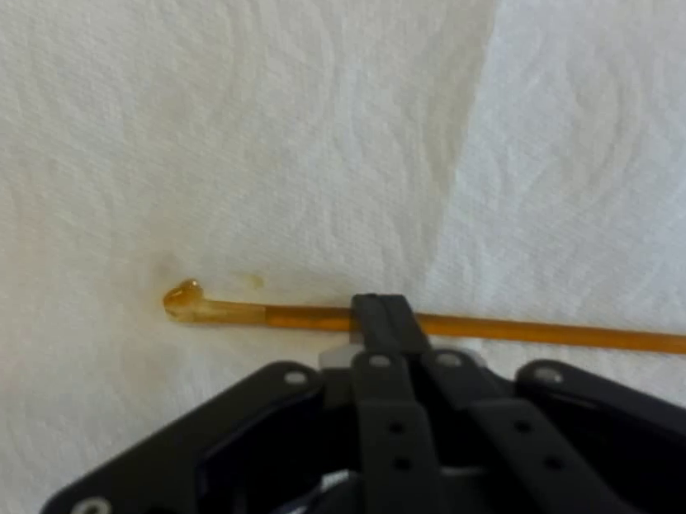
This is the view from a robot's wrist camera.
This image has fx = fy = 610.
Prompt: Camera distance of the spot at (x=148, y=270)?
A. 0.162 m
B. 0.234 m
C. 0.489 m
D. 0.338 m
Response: A

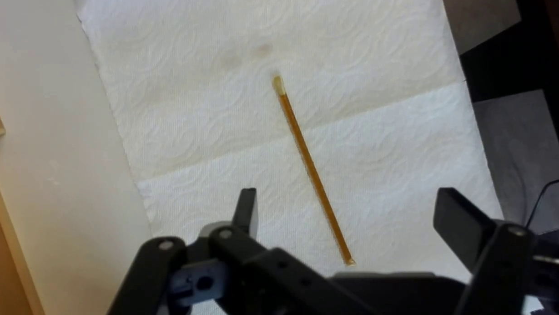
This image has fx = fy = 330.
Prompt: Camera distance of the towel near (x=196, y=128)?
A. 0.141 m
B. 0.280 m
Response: B

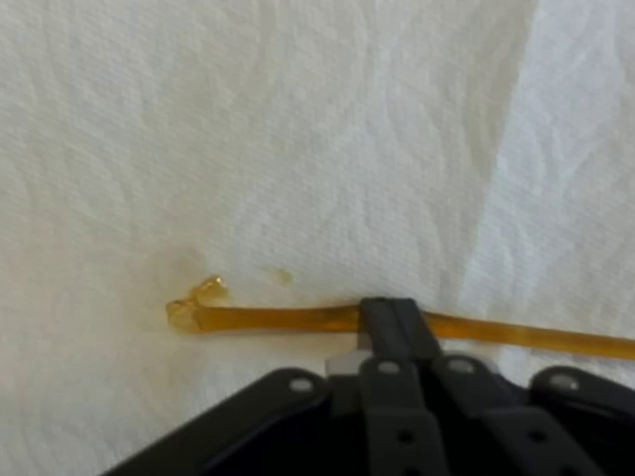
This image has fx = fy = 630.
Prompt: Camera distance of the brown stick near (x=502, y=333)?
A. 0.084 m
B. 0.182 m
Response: B

